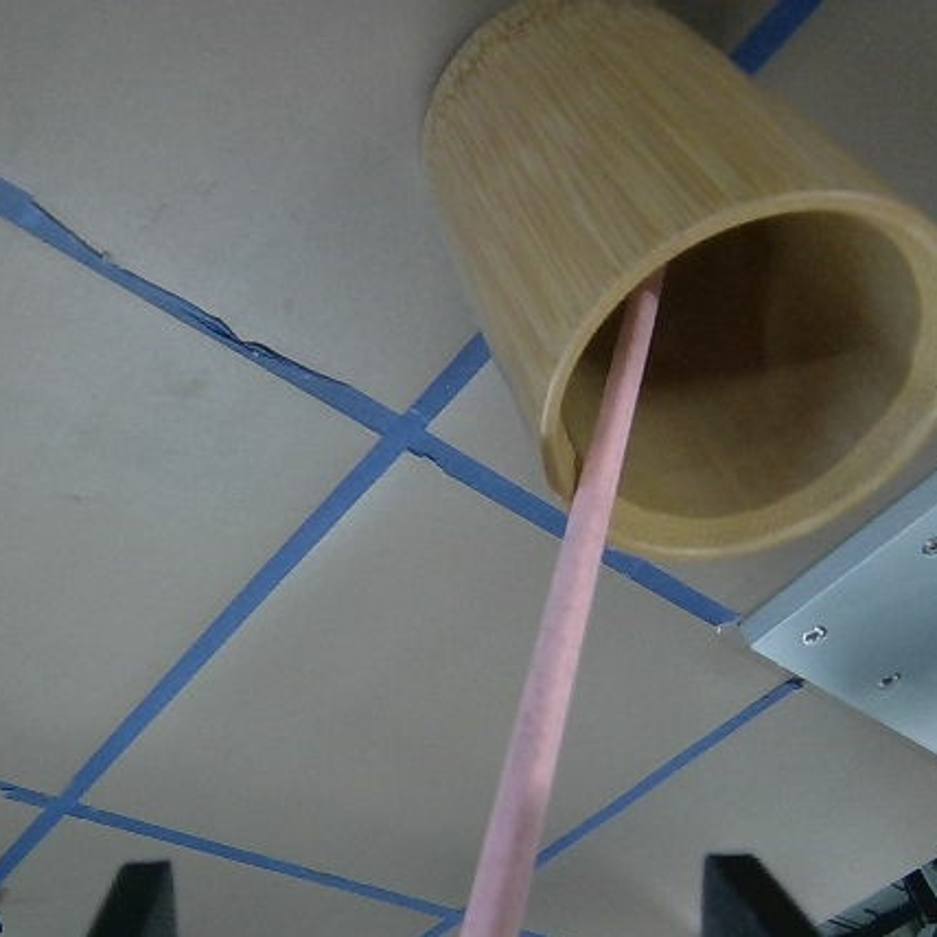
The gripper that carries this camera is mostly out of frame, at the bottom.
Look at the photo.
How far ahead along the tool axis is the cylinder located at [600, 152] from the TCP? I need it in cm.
4.7cm
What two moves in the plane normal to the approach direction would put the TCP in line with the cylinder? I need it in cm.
right: 3.4cm, up: 12.4cm
